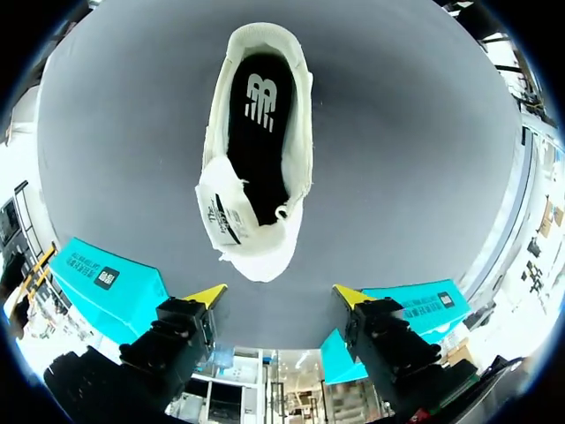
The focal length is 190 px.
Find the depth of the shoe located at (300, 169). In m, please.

0.131

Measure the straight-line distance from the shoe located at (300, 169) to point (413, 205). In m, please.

0.240

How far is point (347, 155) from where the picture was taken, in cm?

21.9

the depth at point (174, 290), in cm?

33.9

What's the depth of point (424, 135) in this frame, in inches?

7.8

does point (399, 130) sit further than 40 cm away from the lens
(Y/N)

N

